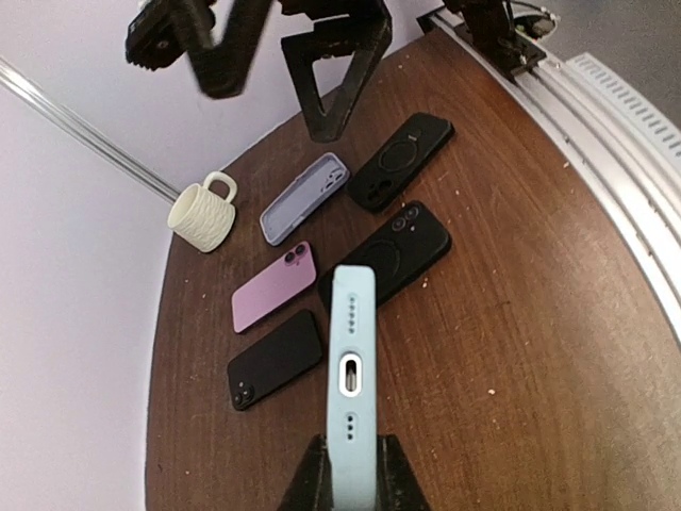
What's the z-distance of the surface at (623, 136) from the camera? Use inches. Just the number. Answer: 10.8
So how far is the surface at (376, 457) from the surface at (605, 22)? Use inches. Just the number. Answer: 23.0
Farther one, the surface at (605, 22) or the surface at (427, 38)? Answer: surface at (427, 38)
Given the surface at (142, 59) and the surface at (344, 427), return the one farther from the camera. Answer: surface at (142, 59)
